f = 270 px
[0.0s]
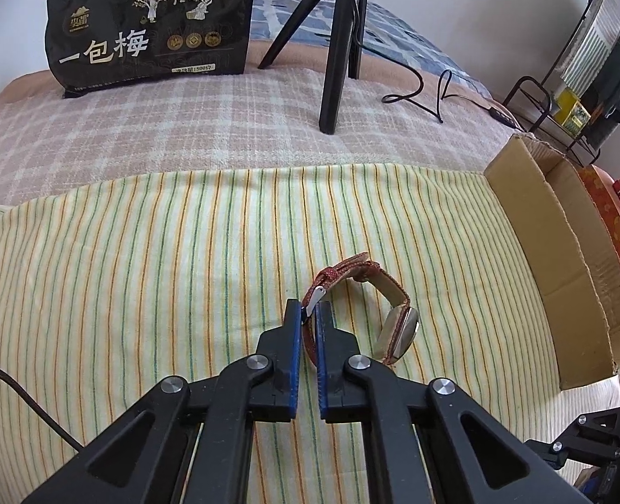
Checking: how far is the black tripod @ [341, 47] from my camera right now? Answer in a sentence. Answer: Measured from the camera, the black tripod @ [341, 47] is 18.5 cm away.
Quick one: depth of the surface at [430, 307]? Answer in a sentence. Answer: The camera sees the surface at [430, 307] at a depth of 16.0 cm.
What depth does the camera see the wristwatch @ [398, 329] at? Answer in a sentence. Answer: The distance from the camera to the wristwatch @ [398, 329] comes out to 12.4 cm.
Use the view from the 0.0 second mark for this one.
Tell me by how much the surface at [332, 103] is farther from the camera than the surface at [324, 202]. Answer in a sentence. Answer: The offset in depth of the surface at [332, 103] relative to the surface at [324, 202] is 4.0 cm.
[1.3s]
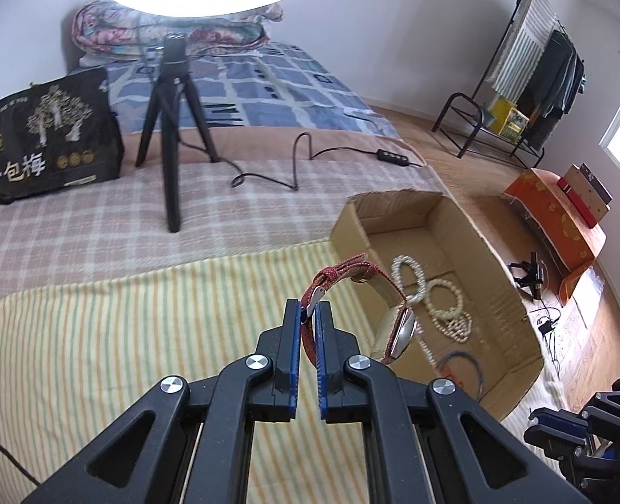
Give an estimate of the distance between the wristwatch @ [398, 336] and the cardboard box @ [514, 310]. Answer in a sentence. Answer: The cardboard box @ [514, 310] lies at a distance from the wristwatch @ [398, 336] of about 24.3 cm.
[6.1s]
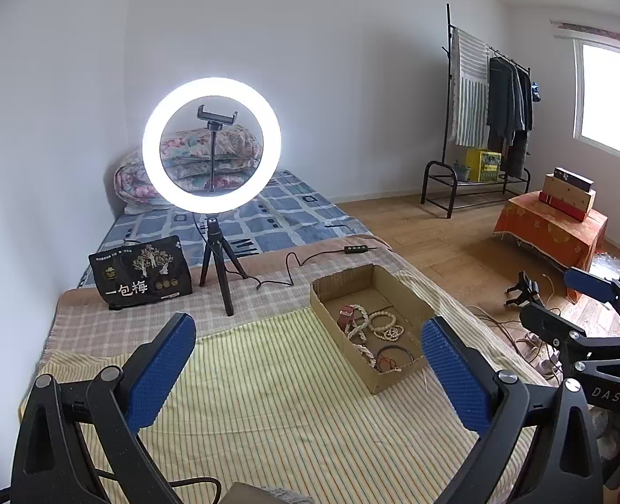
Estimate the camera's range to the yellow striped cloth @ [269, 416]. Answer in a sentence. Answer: The yellow striped cloth @ [269, 416] appears at a camera distance of 35.5 cm.
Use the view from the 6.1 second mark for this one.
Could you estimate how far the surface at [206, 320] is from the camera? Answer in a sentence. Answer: The distance from the camera to the surface at [206, 320] is 53.4 cm.
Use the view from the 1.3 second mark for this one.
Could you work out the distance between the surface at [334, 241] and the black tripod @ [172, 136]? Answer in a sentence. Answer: The surface at [334, 241] and the black tripod @ [172, 136] sit about 20.4 cm from each other.
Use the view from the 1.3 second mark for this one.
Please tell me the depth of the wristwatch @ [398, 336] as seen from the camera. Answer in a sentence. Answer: The wristwatch @ [398, 336] sits 12.4 cm from the camera.
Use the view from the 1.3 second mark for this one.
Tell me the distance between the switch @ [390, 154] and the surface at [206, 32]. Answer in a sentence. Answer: Measured point to point, the switch @ [390, 154] and the surface at [206, 32] are 76.3 cm apart.
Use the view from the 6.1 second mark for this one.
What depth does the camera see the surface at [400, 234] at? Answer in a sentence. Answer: The surface at [400, 234] lies at roughly 162.0 cm from the camera.
